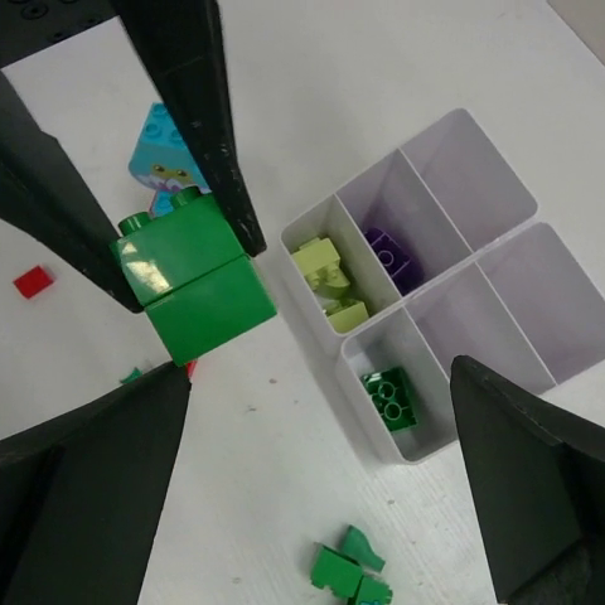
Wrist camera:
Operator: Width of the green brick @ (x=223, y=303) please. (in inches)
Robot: Looks like 0.7 inches.
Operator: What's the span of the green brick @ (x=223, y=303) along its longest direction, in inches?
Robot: 1.2 inches, roughly.
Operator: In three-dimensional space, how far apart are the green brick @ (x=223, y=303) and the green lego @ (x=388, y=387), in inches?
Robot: It comes to 10.4 inches.
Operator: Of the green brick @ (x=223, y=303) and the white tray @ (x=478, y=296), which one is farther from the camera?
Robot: The more distant is the white tray.
